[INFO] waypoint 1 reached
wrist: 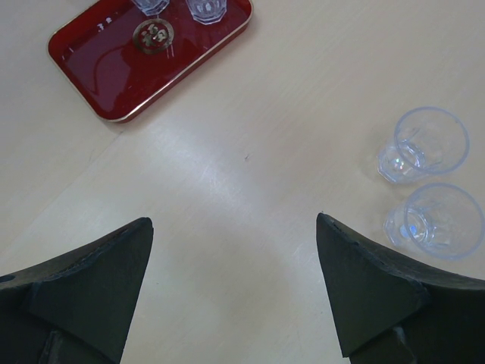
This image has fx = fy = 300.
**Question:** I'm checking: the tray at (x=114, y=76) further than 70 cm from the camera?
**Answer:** no

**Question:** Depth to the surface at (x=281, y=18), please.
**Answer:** 38.7 cm

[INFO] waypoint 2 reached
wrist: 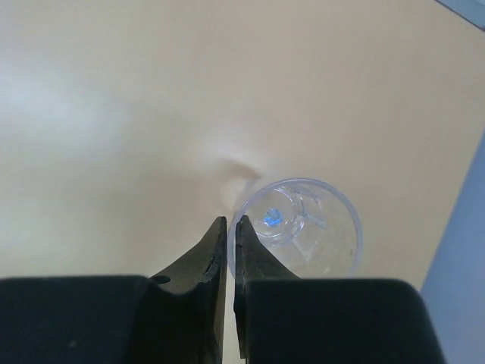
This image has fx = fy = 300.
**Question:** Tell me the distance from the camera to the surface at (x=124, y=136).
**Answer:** 21.8 cm

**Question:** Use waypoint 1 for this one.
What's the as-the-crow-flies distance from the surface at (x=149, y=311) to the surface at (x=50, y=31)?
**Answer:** 39.5 cm

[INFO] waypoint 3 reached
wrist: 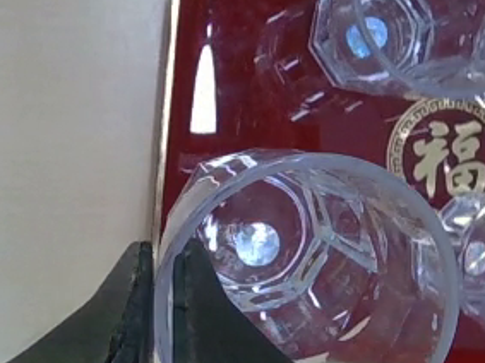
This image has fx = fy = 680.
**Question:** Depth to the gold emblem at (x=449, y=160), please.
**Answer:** 27.8 cm

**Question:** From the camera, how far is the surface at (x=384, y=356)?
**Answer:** 26.9 cm

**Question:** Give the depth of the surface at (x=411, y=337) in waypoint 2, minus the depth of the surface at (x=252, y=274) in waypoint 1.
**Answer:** -28.4 cm

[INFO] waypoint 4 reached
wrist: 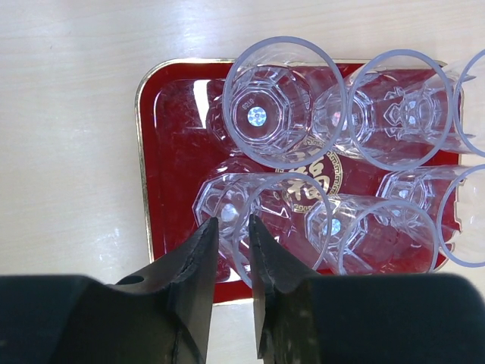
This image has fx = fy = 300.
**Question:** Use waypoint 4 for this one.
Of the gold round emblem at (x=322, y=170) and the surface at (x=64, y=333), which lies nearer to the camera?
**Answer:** the surface at (x=64, y=333)

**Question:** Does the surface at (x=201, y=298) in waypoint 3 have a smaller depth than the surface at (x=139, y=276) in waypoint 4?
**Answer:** no

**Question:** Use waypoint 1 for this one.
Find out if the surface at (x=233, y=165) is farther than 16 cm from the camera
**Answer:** yes

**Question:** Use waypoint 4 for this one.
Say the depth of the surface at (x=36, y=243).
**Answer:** 20.3 cm

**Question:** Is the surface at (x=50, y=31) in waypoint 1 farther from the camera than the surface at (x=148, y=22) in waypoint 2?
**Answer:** yes

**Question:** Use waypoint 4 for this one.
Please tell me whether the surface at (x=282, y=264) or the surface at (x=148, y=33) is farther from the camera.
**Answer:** the surface at (x=148, y=33)

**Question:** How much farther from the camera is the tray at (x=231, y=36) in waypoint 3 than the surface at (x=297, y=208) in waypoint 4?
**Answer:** 3.7 cm

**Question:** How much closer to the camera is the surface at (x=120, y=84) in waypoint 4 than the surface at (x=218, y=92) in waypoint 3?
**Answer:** 6.2 cm

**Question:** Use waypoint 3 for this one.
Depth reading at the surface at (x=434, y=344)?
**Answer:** 27.1 cm

